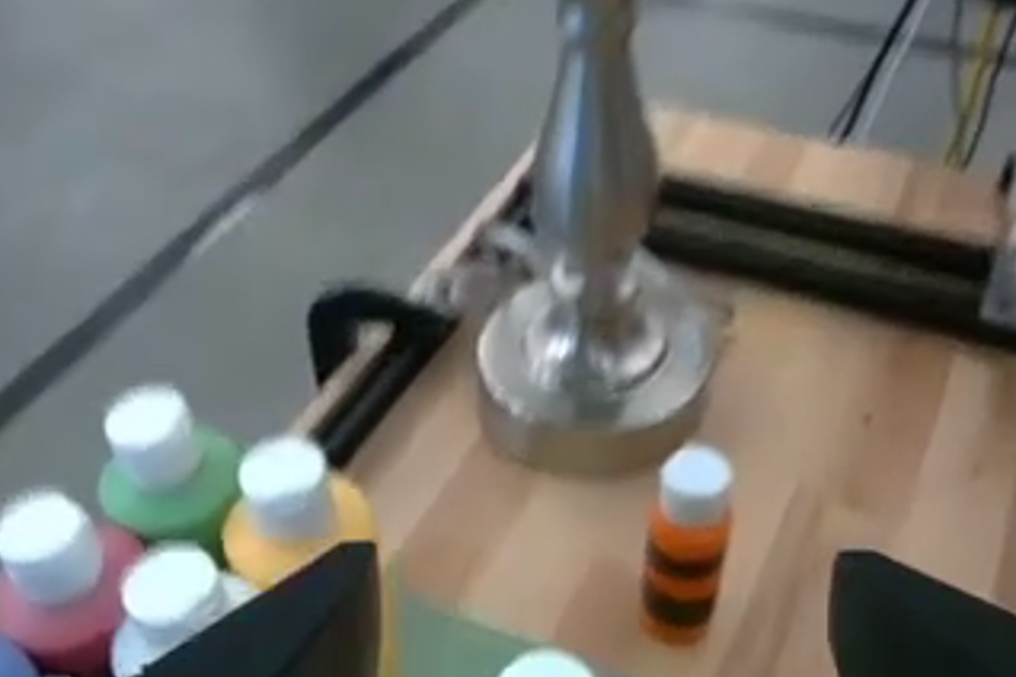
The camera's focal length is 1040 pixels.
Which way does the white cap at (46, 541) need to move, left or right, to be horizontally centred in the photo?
right
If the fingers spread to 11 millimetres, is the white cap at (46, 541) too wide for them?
yes
